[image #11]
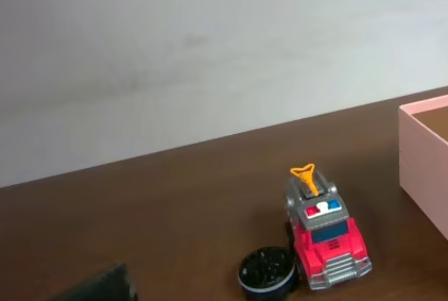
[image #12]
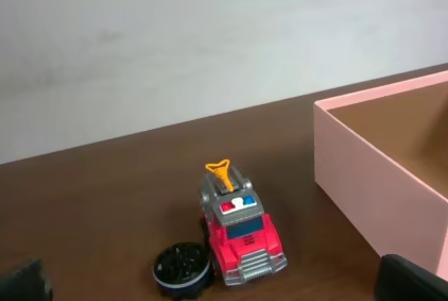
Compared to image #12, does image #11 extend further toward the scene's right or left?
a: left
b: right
a
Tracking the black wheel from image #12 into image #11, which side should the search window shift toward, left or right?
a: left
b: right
b
